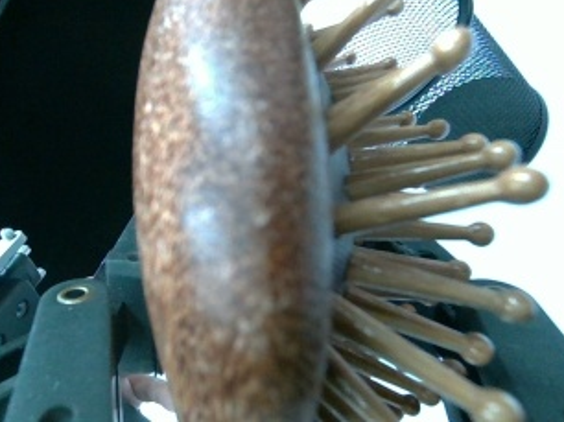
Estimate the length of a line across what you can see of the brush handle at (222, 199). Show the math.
Physical span ≈ 2.8 cm
Opposite edges: (135, 201), (329, 198)
Apparent span = sqrt((329 - 135)^2 + (201 - 198)^2) = 194 px
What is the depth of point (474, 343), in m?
0.064
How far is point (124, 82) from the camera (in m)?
1.233
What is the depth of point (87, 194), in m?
1.193
